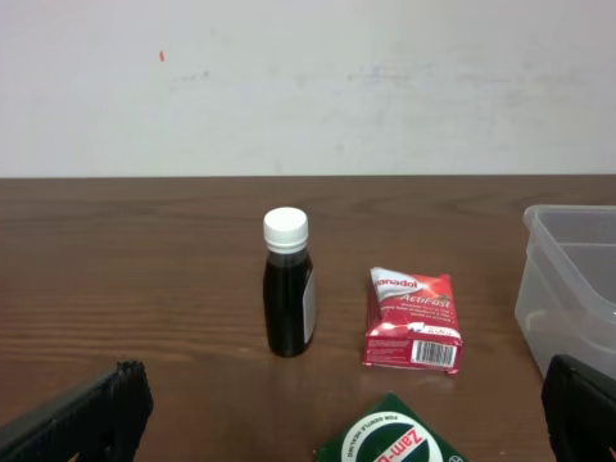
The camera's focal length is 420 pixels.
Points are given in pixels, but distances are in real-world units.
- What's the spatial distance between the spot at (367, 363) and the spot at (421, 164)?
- Roughly 37.2 centimetres.
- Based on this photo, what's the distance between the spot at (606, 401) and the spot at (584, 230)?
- Roughly 26.7 centimetres.
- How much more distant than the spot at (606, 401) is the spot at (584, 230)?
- Roughly 21.9 centimetres.
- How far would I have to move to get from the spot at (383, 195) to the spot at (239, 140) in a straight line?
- Roughly 21.6 centimetres.
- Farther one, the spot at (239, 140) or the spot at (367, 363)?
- The spot at (239, 140).
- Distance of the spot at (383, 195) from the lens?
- Roughly 56.1 centimetres.
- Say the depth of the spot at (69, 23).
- Roughly 52.5 centimetres.
